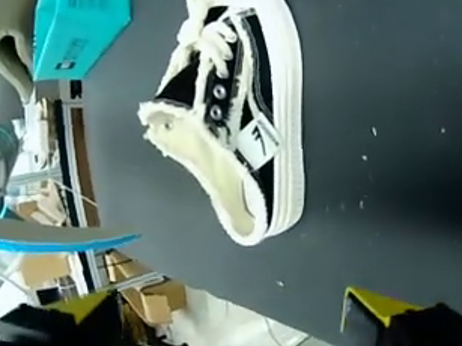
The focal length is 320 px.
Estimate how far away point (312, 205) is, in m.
0.280
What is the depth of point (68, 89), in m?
1.889
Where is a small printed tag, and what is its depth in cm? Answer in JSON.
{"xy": [259, 142], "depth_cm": 24.9}
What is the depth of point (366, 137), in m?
0.230
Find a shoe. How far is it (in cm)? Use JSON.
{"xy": [223, 118], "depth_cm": 23.5}
